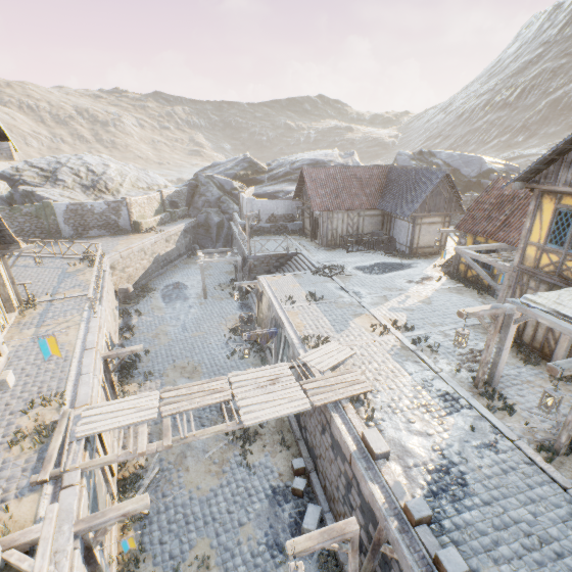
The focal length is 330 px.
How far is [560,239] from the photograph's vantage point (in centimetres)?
1088

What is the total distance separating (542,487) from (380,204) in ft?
72.1

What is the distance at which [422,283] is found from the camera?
1903cm

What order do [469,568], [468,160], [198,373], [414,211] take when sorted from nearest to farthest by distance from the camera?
[469,568], [198,373], [414,211], [468,160]

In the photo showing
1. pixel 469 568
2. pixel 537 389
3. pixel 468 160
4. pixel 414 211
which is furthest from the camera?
pixel 468 160

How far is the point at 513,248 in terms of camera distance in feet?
51.3

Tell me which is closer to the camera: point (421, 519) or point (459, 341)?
point (421, 519)

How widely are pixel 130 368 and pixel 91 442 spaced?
857 cm

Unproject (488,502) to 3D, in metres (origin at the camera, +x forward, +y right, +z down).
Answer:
(6.85, 4.50, 4.79)

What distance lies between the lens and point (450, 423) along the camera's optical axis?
8982 mm

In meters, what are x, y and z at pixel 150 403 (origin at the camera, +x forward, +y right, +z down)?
(9.66, -3.98, 3.49)

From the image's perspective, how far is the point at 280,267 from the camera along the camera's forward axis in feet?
84.0

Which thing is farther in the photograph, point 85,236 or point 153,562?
point 85,236

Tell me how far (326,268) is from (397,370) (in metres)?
11.3

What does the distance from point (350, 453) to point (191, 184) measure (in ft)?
124

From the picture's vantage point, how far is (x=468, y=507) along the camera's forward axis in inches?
266

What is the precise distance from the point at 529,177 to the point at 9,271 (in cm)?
2232

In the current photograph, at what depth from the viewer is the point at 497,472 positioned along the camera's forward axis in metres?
7.51

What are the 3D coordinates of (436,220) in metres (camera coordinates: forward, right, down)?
(23.35, 10.88, -4.72)

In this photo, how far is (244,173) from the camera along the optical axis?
44.4m

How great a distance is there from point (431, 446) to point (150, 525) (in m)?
8.64

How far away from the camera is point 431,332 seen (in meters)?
13.7

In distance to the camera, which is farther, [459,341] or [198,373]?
[198,373]
